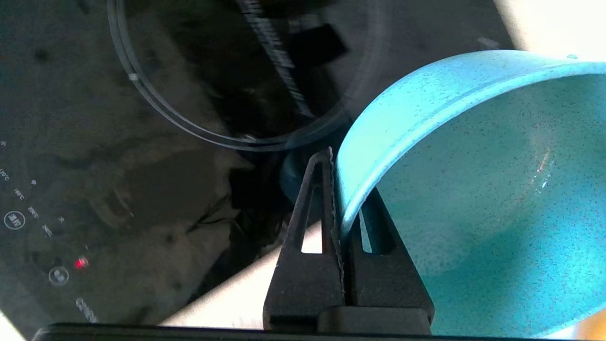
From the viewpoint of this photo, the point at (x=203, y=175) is 23.5 centimeters away.
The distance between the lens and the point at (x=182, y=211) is 22.9 centimeters.
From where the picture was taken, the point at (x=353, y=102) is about 26.0 centimeters away.
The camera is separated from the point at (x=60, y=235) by 20.9 centimeters.
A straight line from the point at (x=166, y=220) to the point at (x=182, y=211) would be 1.2 centimeters long.
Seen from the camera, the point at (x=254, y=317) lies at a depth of 24.1 centimeters.
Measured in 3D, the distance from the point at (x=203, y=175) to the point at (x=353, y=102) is 13.6 centimeters.
